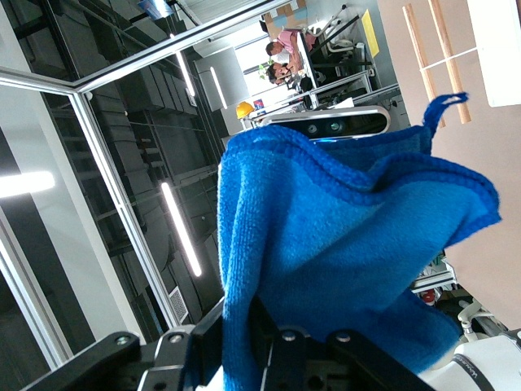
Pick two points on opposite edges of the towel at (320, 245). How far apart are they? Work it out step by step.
Physical size ~ 11.1 cm
Edges: (219, 256), (481, 229)
Size in the image = sqrt((481 - 219)**2 + (256 - 229)**2) = 263 px
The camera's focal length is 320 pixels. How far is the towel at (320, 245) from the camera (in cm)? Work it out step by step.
Distance = focal length * physical size / size in the image = 320 * 11.1 / 263 = 13.5 cm
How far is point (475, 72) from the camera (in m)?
0.641
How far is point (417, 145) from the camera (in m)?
0.140
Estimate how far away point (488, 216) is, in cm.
12.9
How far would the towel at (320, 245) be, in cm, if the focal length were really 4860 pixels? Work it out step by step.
Distance = focal length * physical size / size in the image = 4860 * 11.1 / 263 = 205.1 cm
